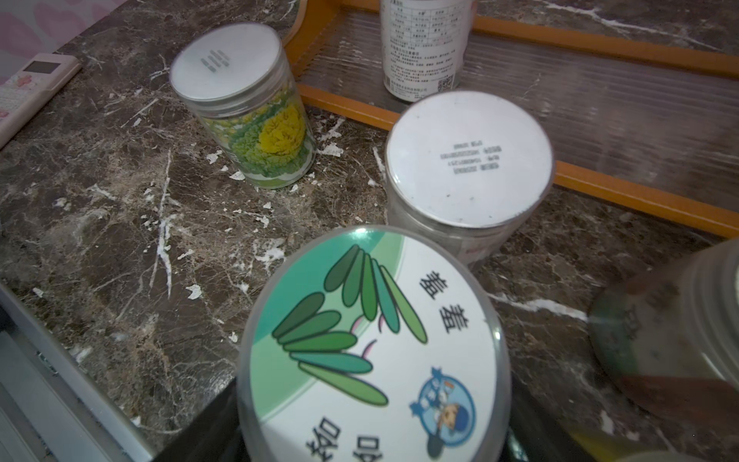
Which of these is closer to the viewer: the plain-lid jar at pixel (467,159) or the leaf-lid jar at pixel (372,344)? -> The leaf-lid jar
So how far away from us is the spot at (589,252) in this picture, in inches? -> Roughly 8.2 inches
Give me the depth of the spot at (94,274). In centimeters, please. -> Roughly 24.4 centimeters
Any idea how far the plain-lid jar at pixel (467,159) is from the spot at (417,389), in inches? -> Roughly 4.1 inches
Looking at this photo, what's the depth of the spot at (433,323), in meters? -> Roughly 0.083 meters
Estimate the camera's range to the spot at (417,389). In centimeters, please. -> Roughly 7.4 centimeters
